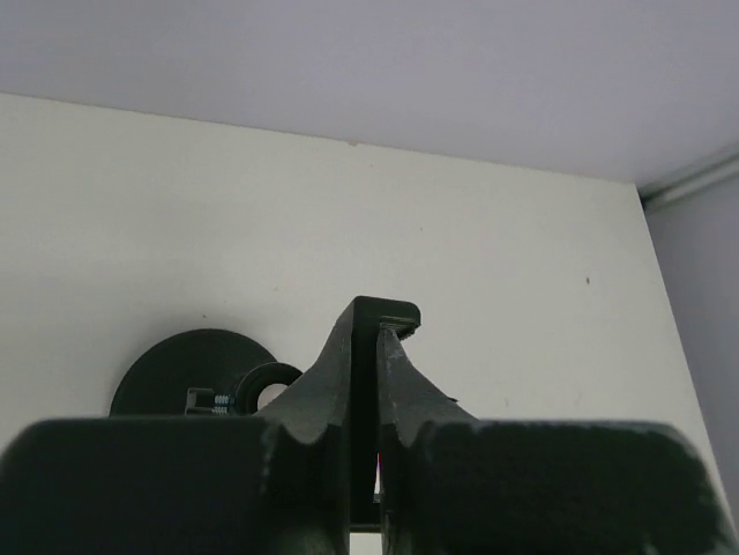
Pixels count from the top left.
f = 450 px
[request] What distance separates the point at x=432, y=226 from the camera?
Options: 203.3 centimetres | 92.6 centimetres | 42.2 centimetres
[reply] 42.2 centimetres
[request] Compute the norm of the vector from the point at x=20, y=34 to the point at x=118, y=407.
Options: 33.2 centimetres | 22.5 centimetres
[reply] 22.5 centimetres
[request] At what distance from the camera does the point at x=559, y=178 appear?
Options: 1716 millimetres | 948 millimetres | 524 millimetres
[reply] 524 millimetres
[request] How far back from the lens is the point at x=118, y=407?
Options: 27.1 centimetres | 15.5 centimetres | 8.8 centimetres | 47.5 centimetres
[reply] 27.1 centimetres
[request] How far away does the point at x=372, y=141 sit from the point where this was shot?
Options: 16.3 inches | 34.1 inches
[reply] 16.3 inches
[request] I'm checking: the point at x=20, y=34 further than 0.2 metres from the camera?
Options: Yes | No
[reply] Yes
